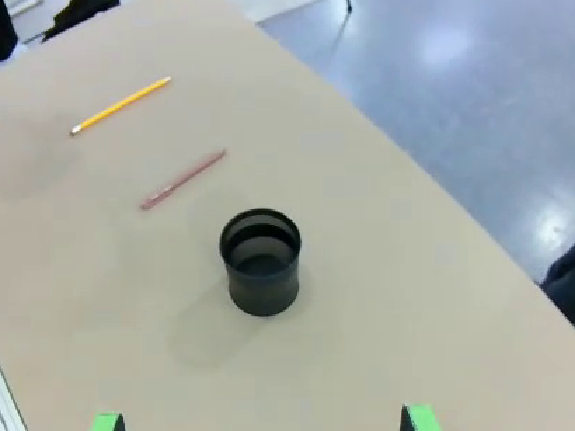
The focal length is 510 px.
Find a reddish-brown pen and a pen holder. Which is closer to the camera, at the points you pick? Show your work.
Reddish-brown pen: at (213, 159), depth ~ 69.1 cm
Pen holder: at (260, 243), depth ~ 56.1 cm
Depths: 56.1 < 69.1
Answer: pen holder
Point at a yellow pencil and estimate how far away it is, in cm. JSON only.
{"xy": [160, 83], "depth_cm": 76.7}
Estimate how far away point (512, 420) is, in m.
0.506
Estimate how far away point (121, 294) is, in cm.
60.5
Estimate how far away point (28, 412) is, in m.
0.541
